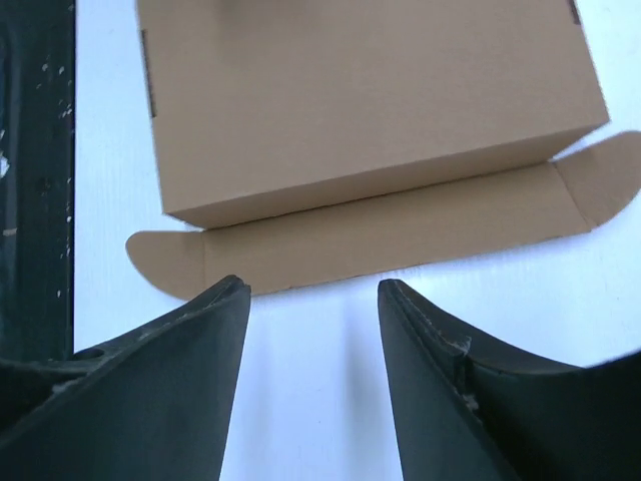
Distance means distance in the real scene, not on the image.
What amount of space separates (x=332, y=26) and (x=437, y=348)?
0.209 meters

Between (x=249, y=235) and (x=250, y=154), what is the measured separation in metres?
0.072

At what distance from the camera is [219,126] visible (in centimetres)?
22.9

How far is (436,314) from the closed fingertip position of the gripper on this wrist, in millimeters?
58

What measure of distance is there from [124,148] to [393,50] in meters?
0.209

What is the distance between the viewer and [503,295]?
0.267m

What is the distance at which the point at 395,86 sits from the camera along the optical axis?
22.4 centimetres

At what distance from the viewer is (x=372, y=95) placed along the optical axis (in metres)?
0.224

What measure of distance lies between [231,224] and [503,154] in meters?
0.185

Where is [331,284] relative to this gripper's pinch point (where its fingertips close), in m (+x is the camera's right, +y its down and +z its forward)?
(0.013, 0.012, 0.128)

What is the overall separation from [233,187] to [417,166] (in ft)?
0.350

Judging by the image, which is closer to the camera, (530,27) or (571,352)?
(530,27)

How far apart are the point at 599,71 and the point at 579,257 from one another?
13.5 cm

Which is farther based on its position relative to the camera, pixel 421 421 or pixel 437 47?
pixel 437 47

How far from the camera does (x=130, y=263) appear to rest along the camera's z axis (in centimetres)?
28.9

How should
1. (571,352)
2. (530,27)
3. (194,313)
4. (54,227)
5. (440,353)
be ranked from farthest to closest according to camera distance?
(54,227), (571,352), (530,27), (194,313), (440,353)

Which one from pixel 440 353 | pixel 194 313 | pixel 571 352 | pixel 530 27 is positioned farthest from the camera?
pixel 571 352

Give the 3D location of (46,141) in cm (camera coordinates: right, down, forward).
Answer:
(-21.3, -7.8, 30.5)

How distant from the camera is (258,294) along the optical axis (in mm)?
281

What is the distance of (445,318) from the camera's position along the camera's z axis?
99mm

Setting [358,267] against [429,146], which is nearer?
[429,146]

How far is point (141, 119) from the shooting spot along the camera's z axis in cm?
30.0

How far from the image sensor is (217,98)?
0.230 m

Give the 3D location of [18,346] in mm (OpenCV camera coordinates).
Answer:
(-222, 79, 289)

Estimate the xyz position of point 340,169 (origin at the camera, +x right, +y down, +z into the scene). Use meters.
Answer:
(0.013, -0.040, 0.222)

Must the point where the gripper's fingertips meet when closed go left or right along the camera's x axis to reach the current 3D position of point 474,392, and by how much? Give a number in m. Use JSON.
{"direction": "right", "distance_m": 0.027}

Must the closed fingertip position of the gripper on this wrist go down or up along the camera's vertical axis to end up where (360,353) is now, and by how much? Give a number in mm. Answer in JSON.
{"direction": "down", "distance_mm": 59}
